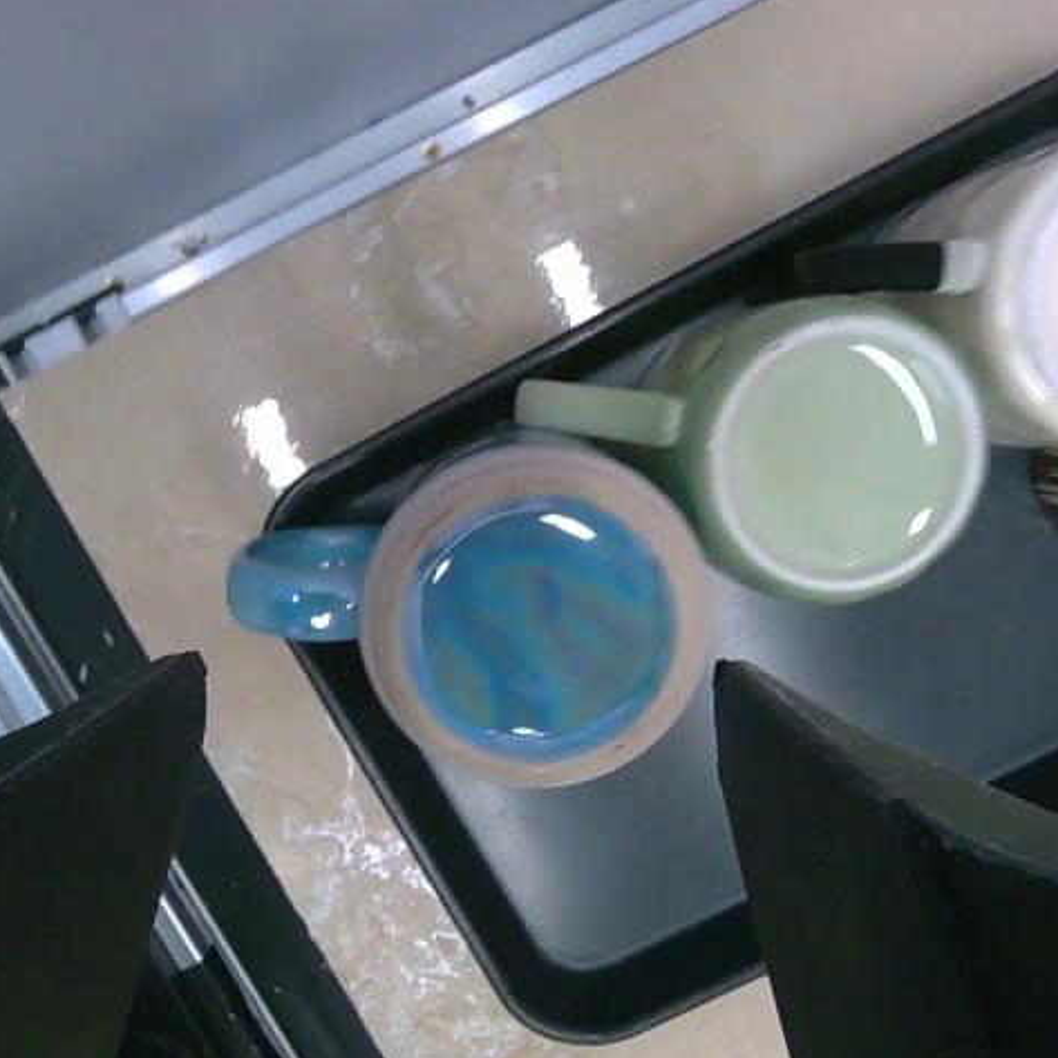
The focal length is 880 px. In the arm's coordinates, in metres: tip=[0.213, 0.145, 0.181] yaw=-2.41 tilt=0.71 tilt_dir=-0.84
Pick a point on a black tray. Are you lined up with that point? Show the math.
Black tray: pixel (1038, 663)
Where the gripper would land if lowered vertically: (463, 611)
Error right in the image ≈ 0.214 m
Error up in the image ≈ -0.044 m
Image right, in the arm's axes = (cos(yaw), sin(yaw)) = (cos(-2.41), sin(-2.41)) = (-0.744, -0.668)
Image up, in the arm's axes = (-sin(yaw), cos(yaw)) = (0.668, -0.744)
Move = error right × image right + error up × image up = 0.214 × (-0.744, -0.668) + (-0.044) × (0.668, -0.744) = (-0.189, -0.110) m
Goal = tip + move = (0.213, 0.145) + (-0.189, -0.110) = (0.024, 0.035) m
Distance to move = √((-0.189)² + (-0.110)²) = 0.219 m
Lined up (within 0.02 m)? 0.219 ≥ 0.02, so no
